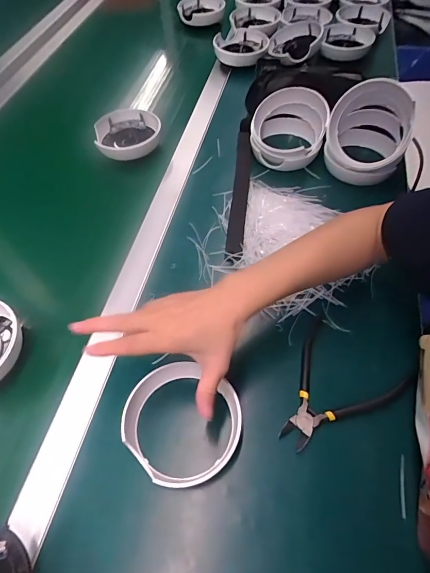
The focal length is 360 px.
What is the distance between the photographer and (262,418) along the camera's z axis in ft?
1.272

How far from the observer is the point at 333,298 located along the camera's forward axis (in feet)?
1.519

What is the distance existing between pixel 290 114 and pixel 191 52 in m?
0.512

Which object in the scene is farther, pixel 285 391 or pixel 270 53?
pixel 270 53

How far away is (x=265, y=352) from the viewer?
0.429 meters

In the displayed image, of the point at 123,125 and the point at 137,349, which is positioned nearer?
the point at 137,349

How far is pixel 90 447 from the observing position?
1.172 ft

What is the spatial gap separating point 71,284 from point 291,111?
76.0 cm

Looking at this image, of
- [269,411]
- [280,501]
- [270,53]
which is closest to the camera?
[280,501]

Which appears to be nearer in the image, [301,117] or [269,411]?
[269,411]

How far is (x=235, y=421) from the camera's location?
14.44 inches

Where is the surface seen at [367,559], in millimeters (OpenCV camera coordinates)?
(133, 238, 316)

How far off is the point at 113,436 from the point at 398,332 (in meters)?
0.340

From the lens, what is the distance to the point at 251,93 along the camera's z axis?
2.049ft

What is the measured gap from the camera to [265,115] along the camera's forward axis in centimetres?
61.7

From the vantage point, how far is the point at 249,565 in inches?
12.57

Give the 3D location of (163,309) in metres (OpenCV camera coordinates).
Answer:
(-0.048, 0.022, 0.342)

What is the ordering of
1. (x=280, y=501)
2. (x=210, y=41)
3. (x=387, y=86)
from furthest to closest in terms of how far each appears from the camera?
(x=210, y=41) → (x=387, y=86) → (x=280, y=501)

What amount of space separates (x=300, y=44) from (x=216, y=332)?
74.2 cm

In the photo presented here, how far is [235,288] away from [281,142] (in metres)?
0.431

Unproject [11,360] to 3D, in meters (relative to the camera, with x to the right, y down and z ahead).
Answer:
(-0.240, 0.087, 0.427)

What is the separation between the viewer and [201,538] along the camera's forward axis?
33.0cm

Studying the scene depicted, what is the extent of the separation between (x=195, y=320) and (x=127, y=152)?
1.271ft
